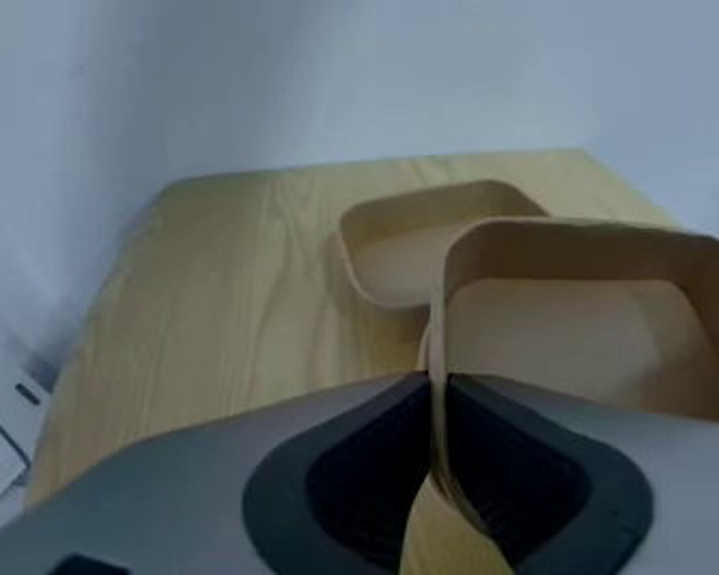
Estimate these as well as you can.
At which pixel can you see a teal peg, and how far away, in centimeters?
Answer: No teal peg in this image.
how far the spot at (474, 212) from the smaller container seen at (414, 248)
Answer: 7.1 centimeters.
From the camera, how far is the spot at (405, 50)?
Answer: 29.4 centimeters.
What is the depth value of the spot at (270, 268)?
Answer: 27.9 centimeters.
